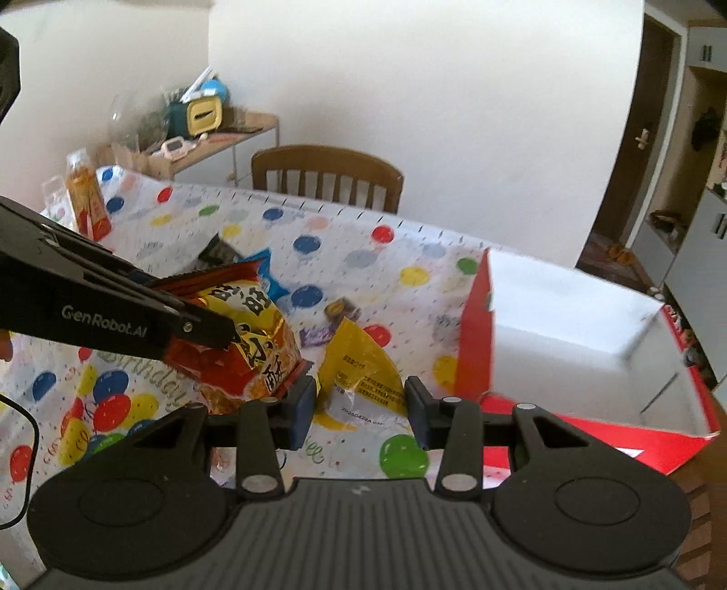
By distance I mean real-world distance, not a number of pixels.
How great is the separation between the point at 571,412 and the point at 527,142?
1.003m

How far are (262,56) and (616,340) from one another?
137.8 centimetres

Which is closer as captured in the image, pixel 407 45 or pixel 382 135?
pixel 407 45

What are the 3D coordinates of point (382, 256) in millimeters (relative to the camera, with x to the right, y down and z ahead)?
(34, -72, 519)

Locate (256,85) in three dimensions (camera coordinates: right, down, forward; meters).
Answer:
(-0.405, -0.851, 1.084)

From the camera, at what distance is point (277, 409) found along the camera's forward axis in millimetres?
92

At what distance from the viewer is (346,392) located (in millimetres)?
131

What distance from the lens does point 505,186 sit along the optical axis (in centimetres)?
110.0

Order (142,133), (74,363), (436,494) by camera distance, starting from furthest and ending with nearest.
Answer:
(142,133) → (74,363) → (436,494)

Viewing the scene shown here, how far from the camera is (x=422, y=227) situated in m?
0.604

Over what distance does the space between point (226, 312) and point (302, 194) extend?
86.5cm

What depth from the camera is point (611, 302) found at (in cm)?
34.5

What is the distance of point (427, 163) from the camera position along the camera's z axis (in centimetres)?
113.5

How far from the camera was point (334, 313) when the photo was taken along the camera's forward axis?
38.4cm

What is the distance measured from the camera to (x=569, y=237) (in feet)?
3.708

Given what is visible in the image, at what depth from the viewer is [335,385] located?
0.132 meters

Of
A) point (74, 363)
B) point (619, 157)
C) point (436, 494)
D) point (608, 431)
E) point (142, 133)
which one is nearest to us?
point (436, 494)

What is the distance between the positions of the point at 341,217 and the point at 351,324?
49.8 centimetres

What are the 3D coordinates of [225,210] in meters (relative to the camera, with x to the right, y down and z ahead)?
(-0.260, -0.179, 0.605)

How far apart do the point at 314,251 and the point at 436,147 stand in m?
0.815

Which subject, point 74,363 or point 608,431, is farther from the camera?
point 74,363

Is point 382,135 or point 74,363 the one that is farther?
point 382,135

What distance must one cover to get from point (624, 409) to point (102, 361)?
0.635 metres
